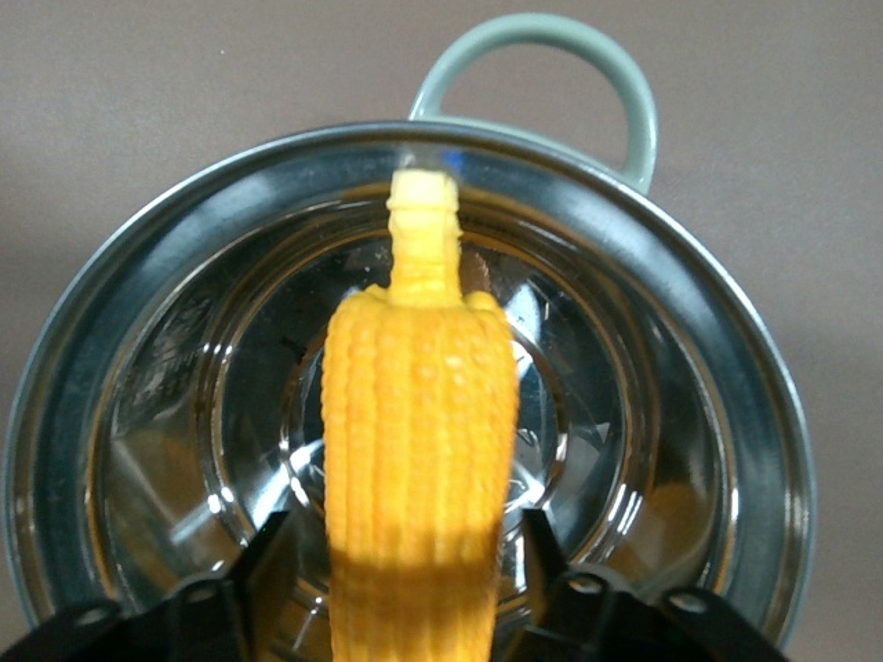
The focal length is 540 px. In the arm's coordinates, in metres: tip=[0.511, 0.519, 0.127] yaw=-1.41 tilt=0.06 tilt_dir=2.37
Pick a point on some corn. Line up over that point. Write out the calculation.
Corn: at (417, 457)
Where the gripper would land: (409, 527)
Offset right in the picture ≈ 0.004 m
Offset up in the picture ≈ 0.028 m
Picture right, in the arm's axes = (cos(yaw), sin(yaw)) = (cos(-1.41), sin(-1.41)) = (0.160, -0.987)
Picture up, in the arm's axes = (-sin(yaw), cos(yaw)) = (0.987, 0.160)
Move = offset right * picture right + offset up * picture up = 0.004 * (0.160, -0.987) + 0.028 * (0.987, 0.160) = (0.028, 0.001) m
New position = tip + move = (0.511, 0.519) + (0.028, 0.001) = (0.539, 0.520) m
Length of the move = sqrt(0.028^2 + 0.001^2) = 0.028 m
Lined up already (within 0.02 m)? 0.028 >= 0.02, so no
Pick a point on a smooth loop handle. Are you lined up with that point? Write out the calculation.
Smooth loop handle: at (540, 76)
Where the gripper would land: (409, 527)
Offset right in the picture ≈ 0.055 m
Offset up in the picture ≈ 0.167 m
Picture right, in the arm's axes = (cos(yaw), sin(yaw)) = (cos(-1.41), sin(-1.41)) = (0.160, -0.987)
Picture up, in the arm's axes = (-sin(yaw), cos(yaw)) = (0.987, 0.160)
Move = offset right * picture right + offset up * picture up = 0.055 * (0.160, -0.987) + 0.167 * (0.987, 0.160) = (0.174, -0.028) m
New position = tip + move = (0.511, 0.519) + (0.174, -0.028) = (0.685, 0.491) m
Length of the move = sqrt(0.174^2 + (-0.028)^2) = 0.176 m
Lined up (within 0.02 m)? 0.176 >= 0.02, so no
